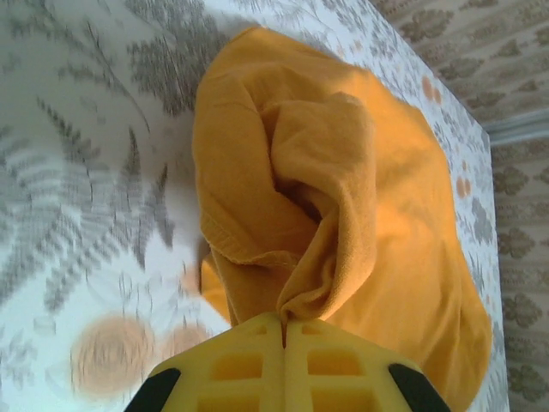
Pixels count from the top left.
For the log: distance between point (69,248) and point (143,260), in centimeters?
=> ~3.7 cm
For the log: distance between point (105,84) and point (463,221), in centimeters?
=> ~56.7 cm
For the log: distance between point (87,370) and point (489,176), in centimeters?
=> ~78.5 cm
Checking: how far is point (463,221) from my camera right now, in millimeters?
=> ~562 mm
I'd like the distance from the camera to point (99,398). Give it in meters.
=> ~0.162 m
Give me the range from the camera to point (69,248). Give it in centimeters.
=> ~16.0 cm
